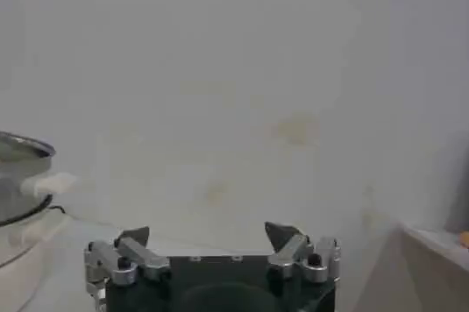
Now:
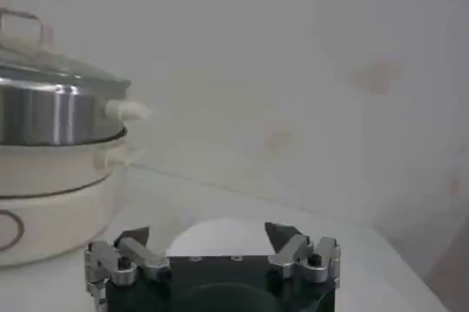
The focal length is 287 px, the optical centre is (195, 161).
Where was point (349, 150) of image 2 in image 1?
[275, 197]
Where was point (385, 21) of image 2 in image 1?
[294, 86]
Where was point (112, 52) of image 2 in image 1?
[48, 107]
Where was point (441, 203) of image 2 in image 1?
[355, 241]
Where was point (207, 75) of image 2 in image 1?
[142, 131]
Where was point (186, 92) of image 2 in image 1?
[123, 146]
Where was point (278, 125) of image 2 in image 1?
[210, 176]
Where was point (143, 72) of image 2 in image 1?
[80, 127]
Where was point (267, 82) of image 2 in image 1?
[198, 137]
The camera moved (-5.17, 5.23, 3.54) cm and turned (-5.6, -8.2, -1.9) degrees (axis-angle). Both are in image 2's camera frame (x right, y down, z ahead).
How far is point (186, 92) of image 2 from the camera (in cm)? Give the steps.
Same point in image 1: (123, 146)
Lens distortion: small
Without the rotation = (123, 146) rotated by (5.6, 8.2, 1.9) degrees = (166, 117)
Parallax in y = 117 − 92 = 25 px
Pixels from centre = 117 − 161 = -44 px
Depth = (focal length × move down − pixels from centre × move ahead) / parallax = (287 × 5.23 − (-44) × 3.54) / 25 = (1501.01 − (-155.76)) / 25 = 1656.77 / 25 = 66.3 cm
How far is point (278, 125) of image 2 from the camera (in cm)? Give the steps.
Same point in image 1: (210, 176)
Lens distortion: small
Without the rotation = (210, 176) rotated by (5.6, 8.2, 1.9) degrees = (252, 149)
Parallax in x = 252 − 278 = -26 px
Pixels from centre = 252 − 195 = 57 px
Depth = (focal length × move right − pixels from centre × move ahead) / parallax = (287 × (-5.17) − 57 × 3.54) / (-26) = (-1483.79 − 201.78) / (-26) = -1685.57 / (-26) = 64.8 cm
